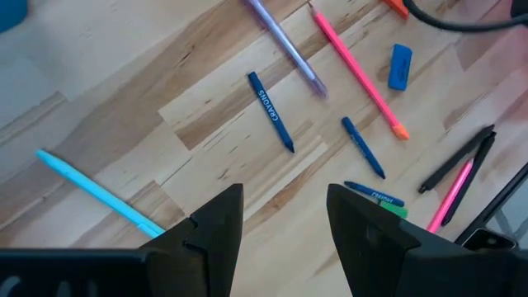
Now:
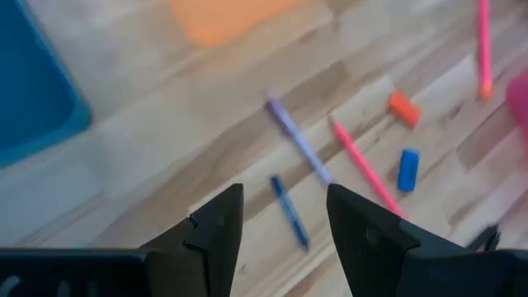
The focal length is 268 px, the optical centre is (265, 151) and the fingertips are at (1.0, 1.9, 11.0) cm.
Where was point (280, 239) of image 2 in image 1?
[263, 141]
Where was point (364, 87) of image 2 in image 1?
out of view
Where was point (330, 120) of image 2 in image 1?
[311, 10]
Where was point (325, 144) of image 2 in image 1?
[306, 38]
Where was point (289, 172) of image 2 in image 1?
[267, 70]
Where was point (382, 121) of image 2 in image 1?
[371, 12]
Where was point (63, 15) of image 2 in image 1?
out of view
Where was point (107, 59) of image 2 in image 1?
out of view
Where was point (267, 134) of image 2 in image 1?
[240, 27]
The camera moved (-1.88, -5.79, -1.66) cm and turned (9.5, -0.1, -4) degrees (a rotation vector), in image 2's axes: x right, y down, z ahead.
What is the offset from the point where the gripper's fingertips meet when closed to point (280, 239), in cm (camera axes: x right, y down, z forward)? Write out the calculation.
Same point in image 1: (263, 141)
Lens distortion: small
Corrected for the turn = (263, 141) rotated by (-9.5, 0.1, 4) degrees = (263, 185)
Parallax in y = 185 - 239 = -54 px
Pixels from centre = 185 - 151 = 34 px
Depth = (focal length · move down - pixels from centre · move ahead) / parallax = (268 · (-5.79) - 34 · (-1.66)) / (-54) = (-1551.72 - (-56.44)) / (-54) = -1495.28 / (-54) = 27.7 cm
Right of the camera = (x - centre x) · depth / focal length = (280 - 265) · 27.7 / 268 = 1.6 cm
Down from the camera = (y - centre y) · depth / focal length = (239 - 151) · 27.7 / 268 = 9.1 cm
From the fingertips = (right, down, depth) - fingertips = (1.6, 9.1, 27.7) - (1.0, 1.9, 11.0) = (0.6, 7.2, 16.7) cm
Would closing now pinch that exact spot? no
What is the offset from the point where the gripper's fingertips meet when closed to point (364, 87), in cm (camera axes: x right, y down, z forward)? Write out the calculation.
Same point in image 1: out of view, so can't triangulate
Depth ≈ 31.8 cm
Right of the camera = (x - centre x) · depth / focal length = (364 - 265) · 31.8 / 268 = 11.7 cm
Down from the camera = (y - centre y) · depth / focal length = (87 - 151) · 31.8 / 268 = -7.6 cm
From the fingertips = (right, down, depth) - fingertips = (11.7, -7.6, 31.8) - (1.0, 1.9, 11.0) = (10.7, -9.5, 20.8) cm
Would closing now pinch that exact spot? no
